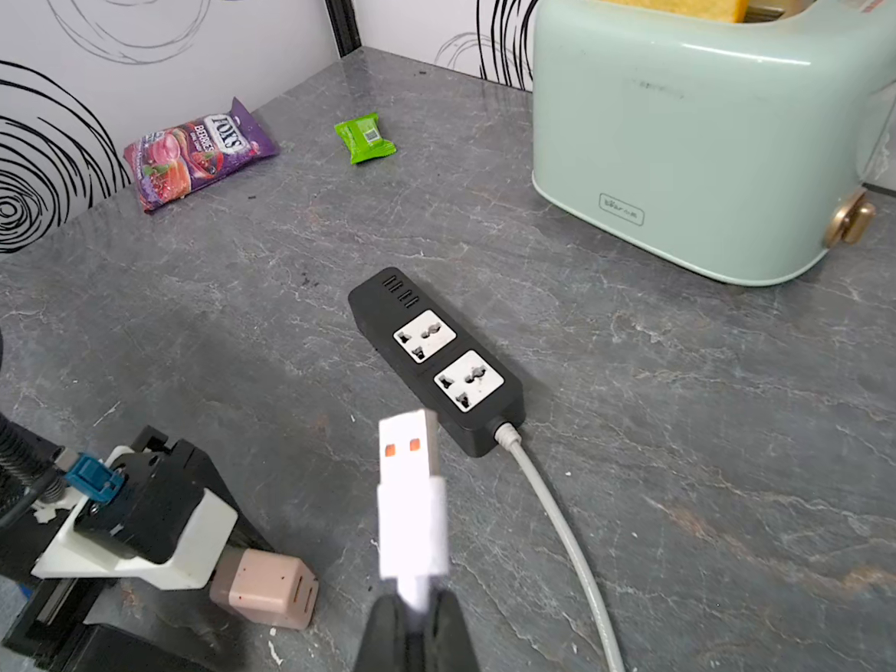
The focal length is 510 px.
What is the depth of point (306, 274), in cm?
48.0
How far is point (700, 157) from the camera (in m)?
0.321
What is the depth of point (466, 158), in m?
0.551
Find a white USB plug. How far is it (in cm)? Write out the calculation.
Location: (410, 489)
Opposite edges: (378, 517), (446, 515)
Span in pixels = √((446 − 378)² + (517 − 515)²) = 68 px
True span ≈ 1.3 cm
Depth = focal length × true span / span in pixels = 510 × 1.3 / 68 = 9.8 cm
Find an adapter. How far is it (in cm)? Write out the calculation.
Location: (446, 364)
Opposite edges: (406, 384), (465, 328)
Span in pixels = √((465 − 406)² + (384 − 328)²) = 81 px
True span ≈ 5.5 cm
Depth = focal length × true span / span in pixels = 510 × 5.5 / 81 = 34.6 cm
